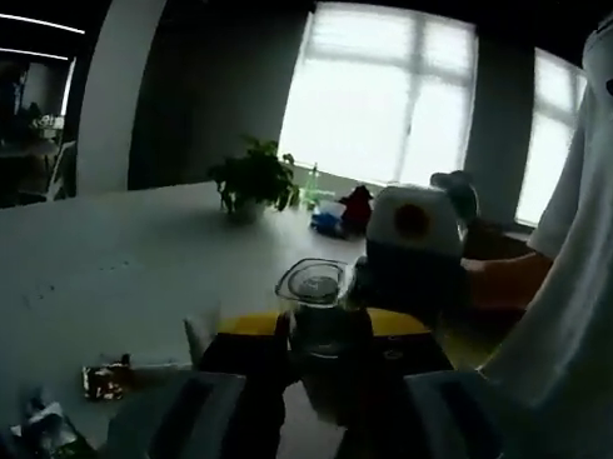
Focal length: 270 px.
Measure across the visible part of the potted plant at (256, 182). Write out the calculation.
Physical size ≈ 29.2 cm
Edges: (235, 158), (281, 209)
Apparent size = sqrt((281 - 235)^2 + (209 - 158)^2) = 69 px
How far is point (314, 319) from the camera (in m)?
0.099
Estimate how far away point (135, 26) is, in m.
1.895
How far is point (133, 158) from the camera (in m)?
3.060
